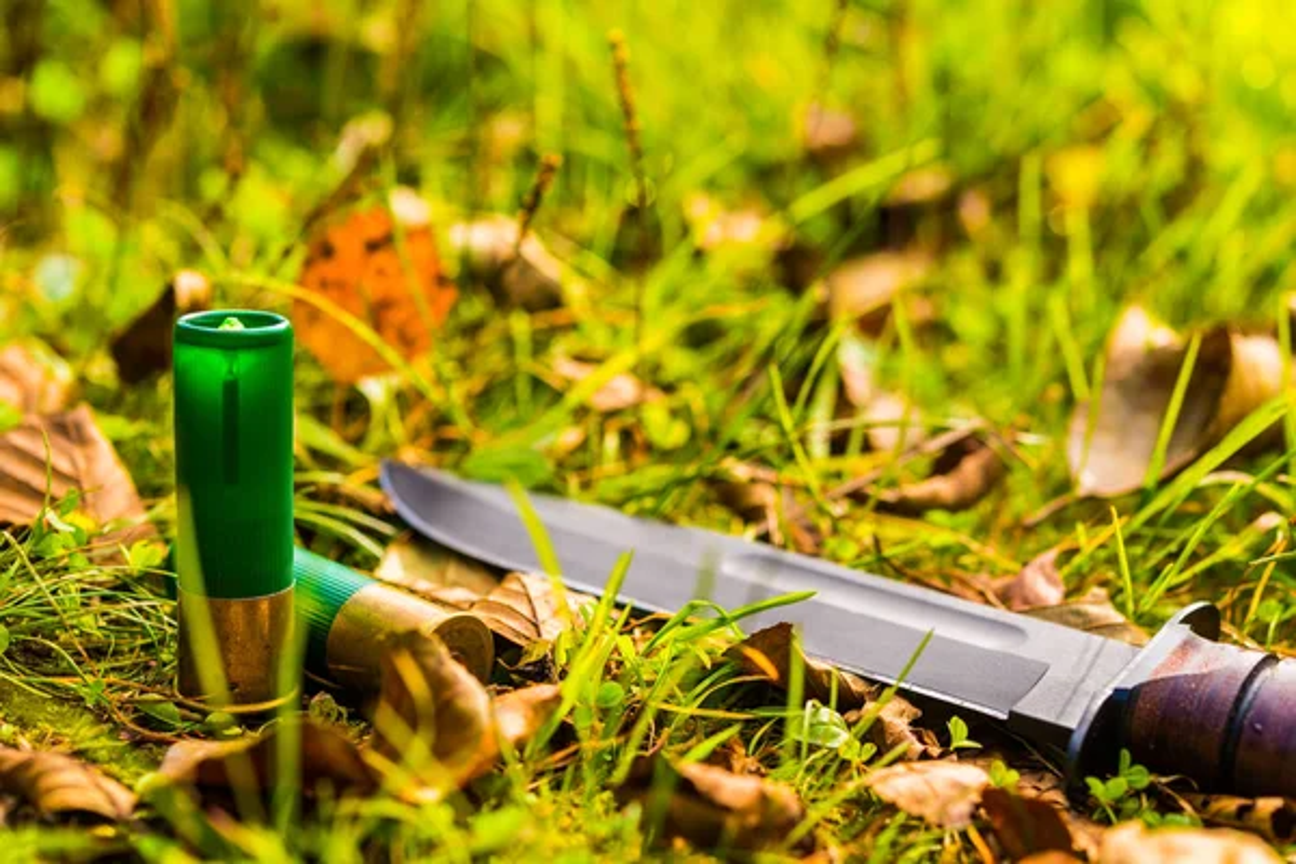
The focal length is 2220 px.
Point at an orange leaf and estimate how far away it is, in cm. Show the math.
Location: (372, 292)
Edges: (329, 372), (413, 223)
Size in pixels = sqrt((413 - 329)**2 + (372 - 223)**2) = 171 px
Physical size ~ 4.1 cm
Depth = focal length * physical size / size in pixels = 2220 * 4.1 / 171 = 53.2 cm
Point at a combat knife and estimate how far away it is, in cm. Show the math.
Location: (888, 625)
Edges: (383, 482), (1290, 741)
Size in pixels = sqrt((1290 - 383)**2 + (741 - 482)**2) = 943 px
Physical size ~ 17.6 cm
Depth = focal length * physical size / size in pixels = 2220 * 17.6 / 943 = 41.4 cm
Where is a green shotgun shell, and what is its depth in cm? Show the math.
Location: (234, 504)
Edges: (234, 309), (234, 703)
Size in pixels = 703 - 309 = 394 px
Physical size ~ 6.8 cm
Depth = focal length * physical size / size in pixels = 2220 * 6.8 / 394 = 38.3 cm
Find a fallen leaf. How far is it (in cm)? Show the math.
Location: (1150, 400)
Edges: (1068, 461), (1271, 338)
Size in pixels = sqrt((1271 - 1068)**2 + (461 - 338)**2) = 237 px
Physical size ~ 5.4 cm
Depth = focal length * physical size / size in pixels = 2220 * 5.4 / 237 = 50.6 cm
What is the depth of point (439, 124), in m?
0.681
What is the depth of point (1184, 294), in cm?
59.4
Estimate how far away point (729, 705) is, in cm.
41.7
